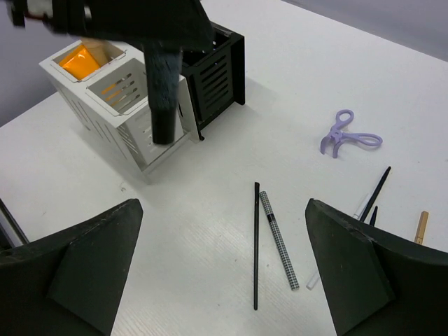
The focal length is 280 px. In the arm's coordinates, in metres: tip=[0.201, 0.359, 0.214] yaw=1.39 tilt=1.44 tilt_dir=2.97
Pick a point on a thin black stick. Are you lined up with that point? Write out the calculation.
Thin black stick: pixel (255, 245)
Going straight down, the gripper lands at: (238, 282)
Gap right in the picture ≈ 0.023 m
Gap up in the picture ≈ 0.042 m
Picture right, in the arm's axes = (cos(yaw), sin(yaw)) = (cos(1.39), sin(1.39)) = (0.180, 0.984)
Picture up, in the arm's axes = (-sin(yaw), cos(yaw)) = (-0.984, 0.180)
Move = gap right × picture right + gap up × picture up = 0.023 × (0.180, 0.984) + 0.042 × (-0.984, 0.180) = (-0.037, 0.030) m
Target = tip + move = (0.201, 0.359) + (-0.037, 0.030) = (0.164, 0.389) m
Length of the move = √((-0.037)² + 0.030²) = 0.048 m
Lined up (within 0.02 m)? 0.048 ≥ 0.02, so no
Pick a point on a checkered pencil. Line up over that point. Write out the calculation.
Checkered pencil: pixel (279, 242)
Going straight down, the gripper lands at: (238, 282)
Gap right in the picture ≈ 0.052 m
Gap up in the picture ≈ 0.044 m
Picture right, in the arm's axes = (cos(yaw), sin(yaw)) = (cos(1.39), sin(1.39)) = (0.180, 0.984)
Picture up, in the arm's axes = (-sin(yaw), cos(yaw)) = (-0.984, 0.180)
Move = gap right × picture right + gap up × picture up = 0.052 × (0.180, 0.984) + 0.044 × (-0.984, 0.180) = (-0.034, 0.059) m
Target = tip + move = (0.201, 0.359) + (-0.034, 0.059) = (0.167, 0.418) m
Length of the move = √((-0.034)² + 0.059²) = 0.068 m
Lined up before moving (within 0.02 m)? 0.068 ≥ 0.02, so no
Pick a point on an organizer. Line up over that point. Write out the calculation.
Organizer: pixel (126, 143)
Going straight down, the gripper lands at: (238, 282)
Gap right in the picture ≈ -0.133 m
Gap up in the picture ≈ 0.148 m
Picture right, in the arm's axes = (cos(yaw), sin(yaw)) = (cos(1.39), sin(1.39)) = (0.180, 0.984)
Picture up, in the arm's axes = (-sin(yaw), cos(yaw)) = (-0.984, 0.180)
Move = gap right × picture right + gap up × picture up = -0.133 × (0.180, 0.984) + 0.148 × (-0.984, 0.180) = (-0.170, -0.104) m
Target = tip + move = (0.201, 0.359) + (-0.170, -0.104) = (0.031, 0.255) m
Length of the move = √((-0.170)² + (-0.104)²) = 0.199 m
Lined up before moving (within 0.02 m)? 0.199 ≥ 0.02, so no
